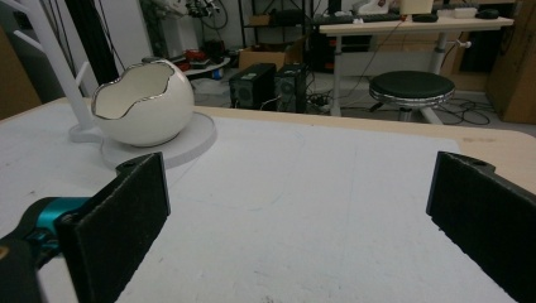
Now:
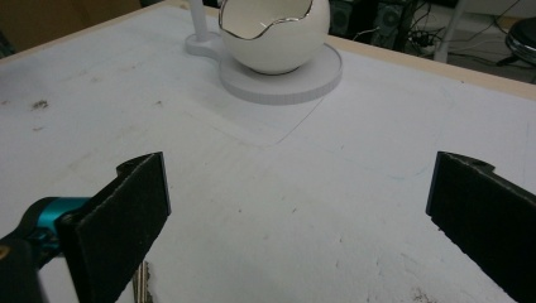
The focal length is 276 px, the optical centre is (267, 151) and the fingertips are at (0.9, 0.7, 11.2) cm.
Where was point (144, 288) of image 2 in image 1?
out of view
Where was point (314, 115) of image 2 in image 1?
[188, 173]
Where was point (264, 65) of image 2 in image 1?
[143, 139]
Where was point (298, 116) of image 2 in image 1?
[174, 177]
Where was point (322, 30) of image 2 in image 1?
[187, 102]
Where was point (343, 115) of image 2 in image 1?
[214, 168]
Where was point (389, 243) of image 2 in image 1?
[245, 265]
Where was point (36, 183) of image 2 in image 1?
out of view
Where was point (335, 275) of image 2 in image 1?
out of view
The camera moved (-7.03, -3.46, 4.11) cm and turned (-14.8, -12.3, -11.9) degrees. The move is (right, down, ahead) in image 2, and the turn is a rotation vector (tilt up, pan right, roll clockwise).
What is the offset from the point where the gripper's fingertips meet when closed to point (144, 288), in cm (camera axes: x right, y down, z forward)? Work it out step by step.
In image 1: out of view, so can't triangulate
Depth: about 18.1 cm
Right of the camera: about -8.2 cm
Down from the camera: about 9.1 cm
Offset = (right, down, depth) - fingertips = (-8.2, 9.1, 18.1) - (0.9, 0.7, 11.2) = (-9.1, 8.4, 6.9) cm
Is that point where the fingertips would close? no
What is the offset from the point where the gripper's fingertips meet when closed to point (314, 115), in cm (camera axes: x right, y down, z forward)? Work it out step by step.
In image 1: (188, 173)
Lens distortion: small
With the camera's turn undone = (188, 173) rotated by (14.8, 12.3, 11.9) degrees = (253, 91)
Shift in x = 253 - 314 = -61 px
Pixels from centre = 253 - 267 = -14 px
Depth = (focal length * move right - pixels from centre * move ahead) / shift = (276 * (-7.03) - (-14) * 4.11) / (-61) = (-1940.28 - (-57.54)) / (-61) = -1882.74 / (-61) = 30.9 cm
Right of the camera = (x - centre x) * depth / focal length = (314 - 267) * 30.9 / 276 = 5.3 cm
Down from the camera = (y - centre y) * depth / focal length = (115 - 151) * 30.9 / 276 = -4.0 cm
Offset = (right, down, depth) - fingertips = (5.3, -4.0, 30.9) - (0.9, 0.7, 11.2) = (4.4, -4.7, 19.7) cm
Is that point where the fingertips would close? no
